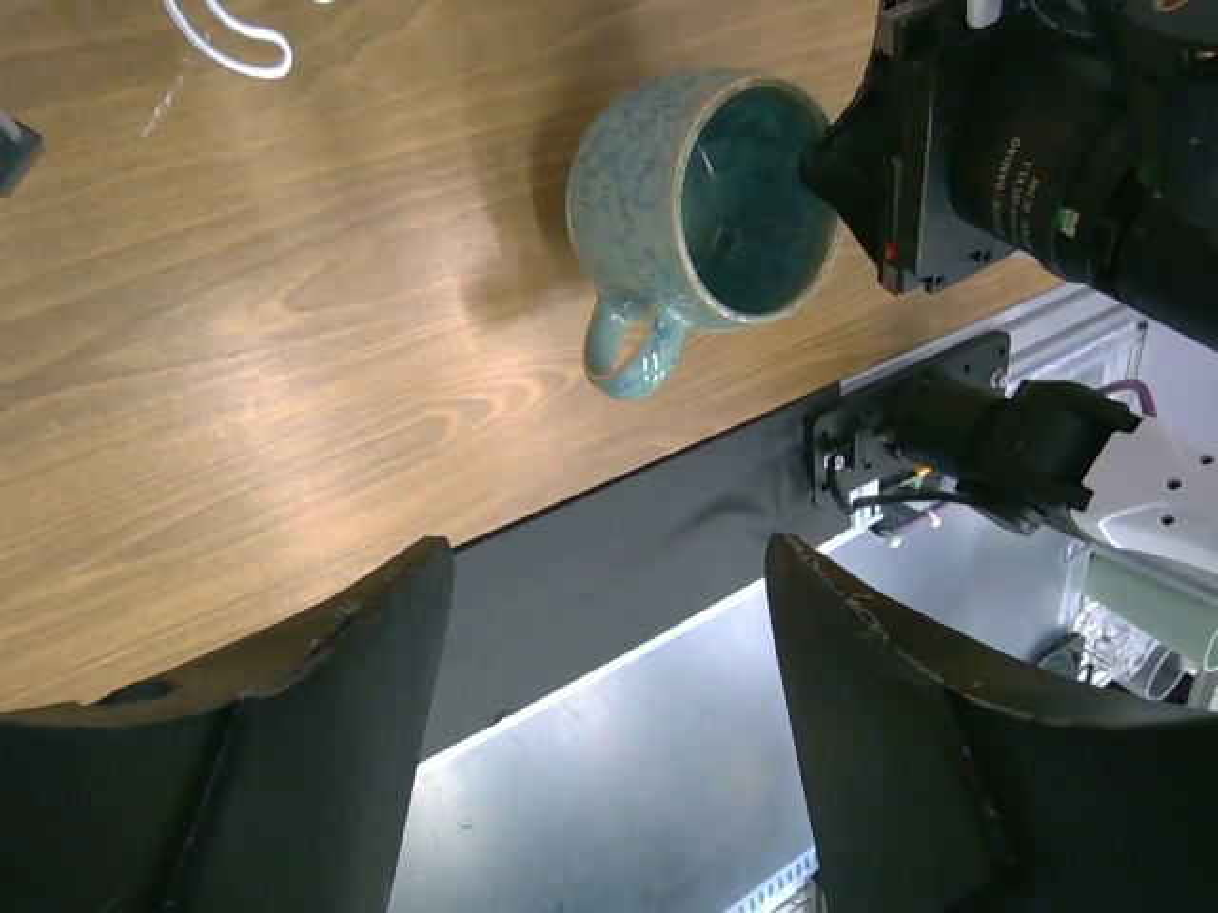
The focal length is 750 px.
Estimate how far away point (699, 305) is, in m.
0.287
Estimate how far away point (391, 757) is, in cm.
11.0
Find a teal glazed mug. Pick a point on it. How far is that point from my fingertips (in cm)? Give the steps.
Where the fingertips would meet: at (606, 550), depth ≈ 14.9 cm
Teal glazed mug: at (674, 255), depth ≈ 27.4 cm
Forward = object depth - fingertip depth = 27.4 - 14.9 = 12.5 cm
Right of the fingertips ≈ 2.4 cm
Down from the fingertips ≈ -9.4 cm
Total distance = sqrt(forward^2 + right^2 + down^2) = sqrt(12.5^2 + 2.4^2 + (-9.4)^2) = 15.8 cm
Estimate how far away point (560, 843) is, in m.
0.512
